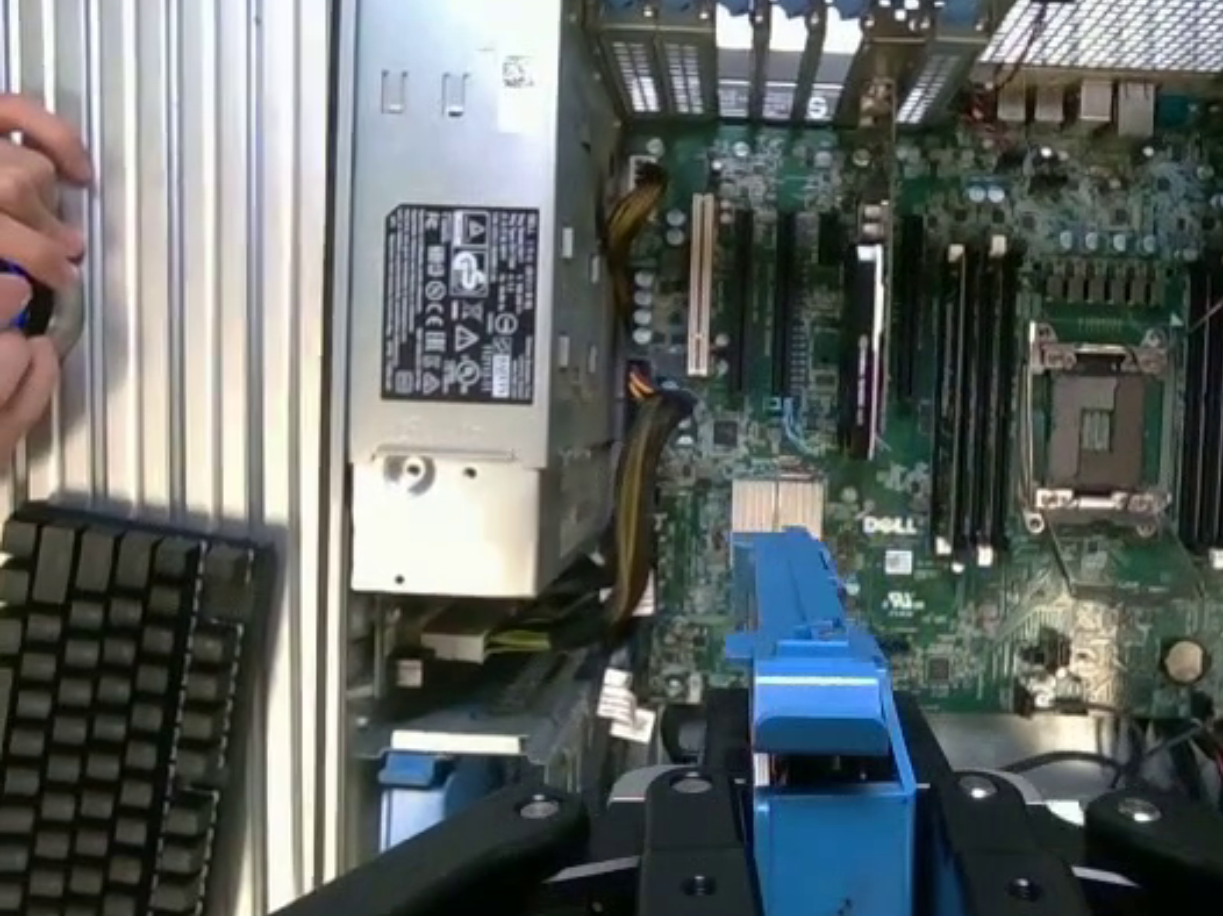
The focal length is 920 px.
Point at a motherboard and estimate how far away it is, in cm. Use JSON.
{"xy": [973, 349], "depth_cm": 44.4}
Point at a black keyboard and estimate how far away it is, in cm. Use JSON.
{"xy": [131, 621], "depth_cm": 43.8}
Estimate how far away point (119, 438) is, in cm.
47.1
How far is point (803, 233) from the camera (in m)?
0.449
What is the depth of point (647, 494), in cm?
37.2
